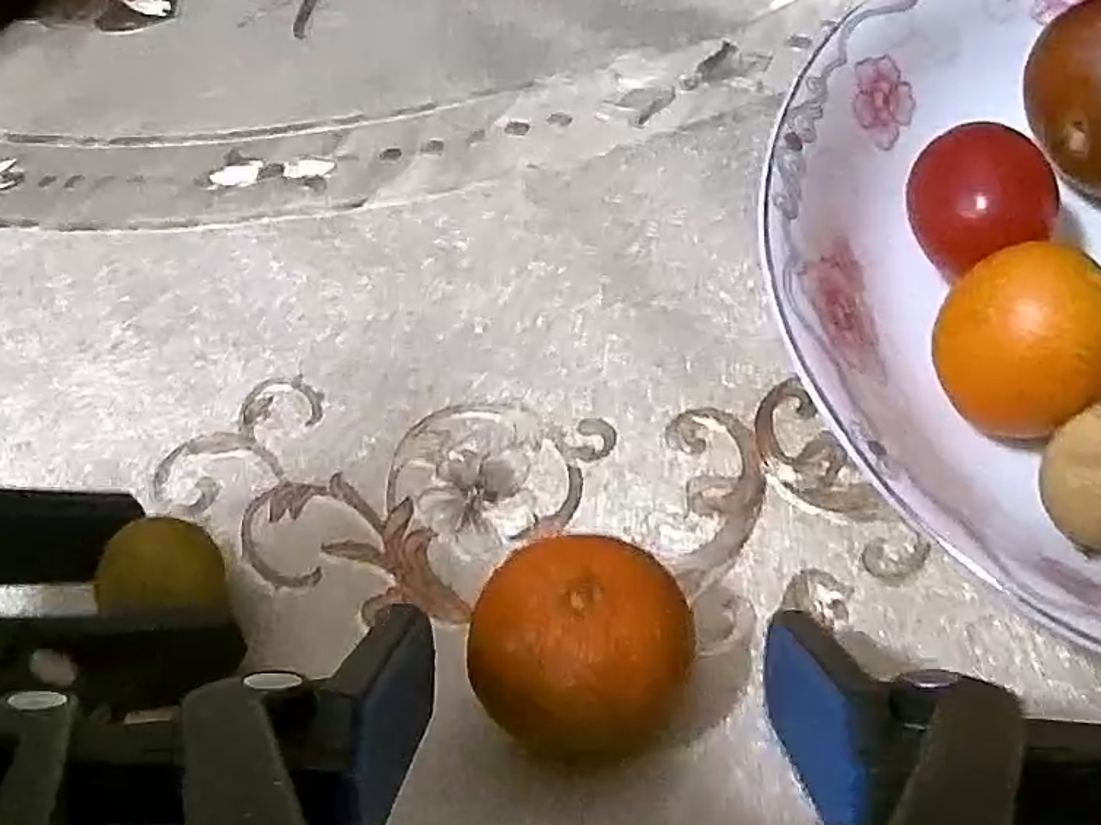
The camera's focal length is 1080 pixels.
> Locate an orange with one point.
(579, 643)
